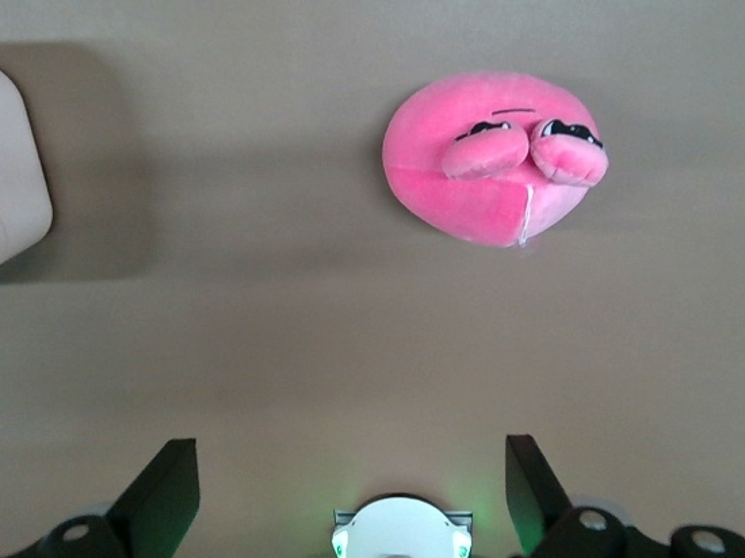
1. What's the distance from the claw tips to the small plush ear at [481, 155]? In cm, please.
23.5cm
